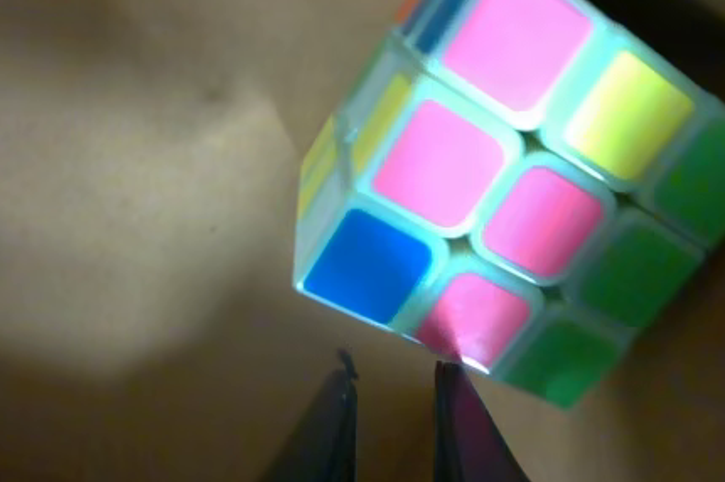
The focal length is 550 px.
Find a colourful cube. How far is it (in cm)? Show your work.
Pixel: (531, 174)
Endpoints: (404, 334), (630, 33)
Apparent size = sqrt((630 - 404)^2 + (334 - 33)^2) = 376 px
Physical size: about 5.7 cm
Distance from the camera = focal length * physical size / apparent size = 550 * 5.7 / 376 = 8.3 cm
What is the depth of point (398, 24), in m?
0.114
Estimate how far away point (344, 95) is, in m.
0.126
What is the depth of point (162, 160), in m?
0.130
